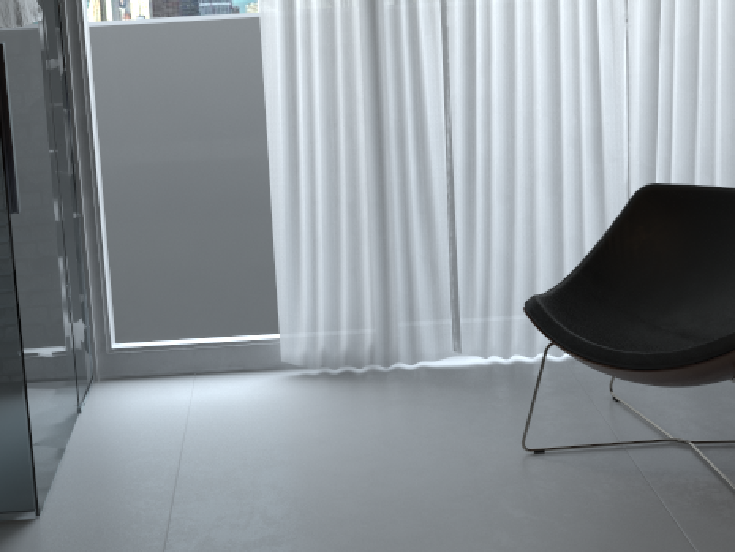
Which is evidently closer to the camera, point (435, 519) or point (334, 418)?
point (435, 519)

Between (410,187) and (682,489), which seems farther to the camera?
(410,187)

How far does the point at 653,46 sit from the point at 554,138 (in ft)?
1.46

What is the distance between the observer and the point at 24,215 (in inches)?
148

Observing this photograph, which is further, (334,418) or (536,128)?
(536,128)

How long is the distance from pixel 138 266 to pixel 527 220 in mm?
1365

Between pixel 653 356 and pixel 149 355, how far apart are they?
1952mm

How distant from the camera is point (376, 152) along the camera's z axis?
4693 millimetres

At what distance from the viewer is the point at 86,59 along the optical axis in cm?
466

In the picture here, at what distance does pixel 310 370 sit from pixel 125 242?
31.1 inches

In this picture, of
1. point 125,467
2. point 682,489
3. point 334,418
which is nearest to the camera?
point 682,489

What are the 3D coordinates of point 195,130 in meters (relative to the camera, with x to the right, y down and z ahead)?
(-0.60, -0.50, 4.79)

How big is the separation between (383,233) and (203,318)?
730 millimetres

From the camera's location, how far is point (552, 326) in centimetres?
388

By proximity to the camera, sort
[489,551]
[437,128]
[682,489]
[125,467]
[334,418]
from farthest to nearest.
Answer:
[437,128]
[334,418]
[125,467]
[682,489]
[489,551]

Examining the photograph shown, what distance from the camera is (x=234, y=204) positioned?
4.86 meters

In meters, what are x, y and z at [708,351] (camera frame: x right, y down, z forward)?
(0.87, 0.19, 3.61)

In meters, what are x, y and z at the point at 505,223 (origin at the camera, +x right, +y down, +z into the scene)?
(0.47, -0.18, 4.80)

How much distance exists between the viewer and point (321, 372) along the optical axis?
4.90 meters

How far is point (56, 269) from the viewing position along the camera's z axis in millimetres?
4249

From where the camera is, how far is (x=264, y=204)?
487 cm

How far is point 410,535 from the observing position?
11.7 feet

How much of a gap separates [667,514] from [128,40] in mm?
2373
